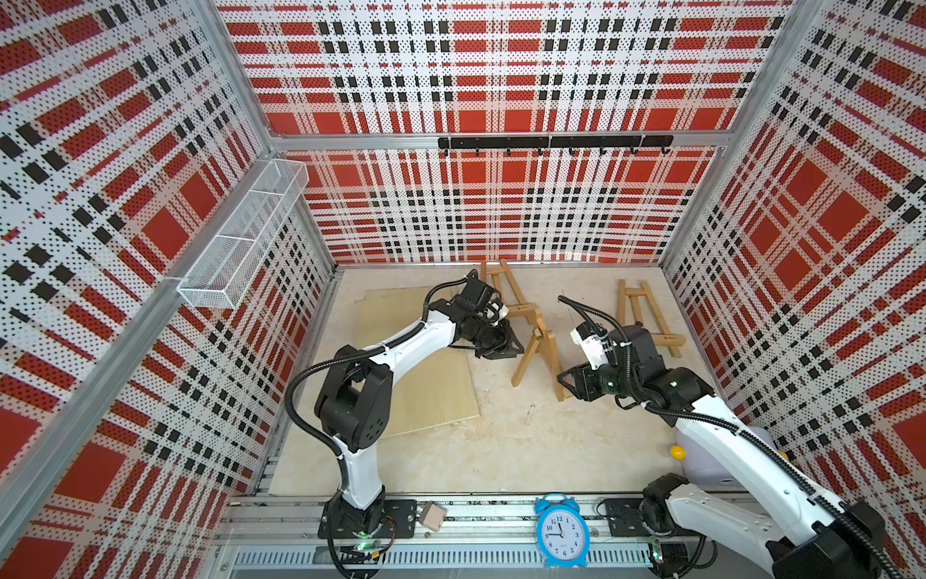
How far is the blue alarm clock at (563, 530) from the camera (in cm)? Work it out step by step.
True size ≈ 10.1 cm
Endpoints: (538, 533), (588, 528)
Size in pixels = √((588 − 538)² + (533 − 528)²) = 50 px
Focal length ≈ 350 px
Depth = focal length × true size / size in pixels = 350 × 10.1 / 50 = 70.7 cm
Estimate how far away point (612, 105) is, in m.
0.862
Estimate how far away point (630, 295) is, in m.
1.132
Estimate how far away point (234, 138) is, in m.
0.807
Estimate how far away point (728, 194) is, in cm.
96.5
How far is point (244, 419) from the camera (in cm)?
83.0
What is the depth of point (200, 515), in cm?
69.8
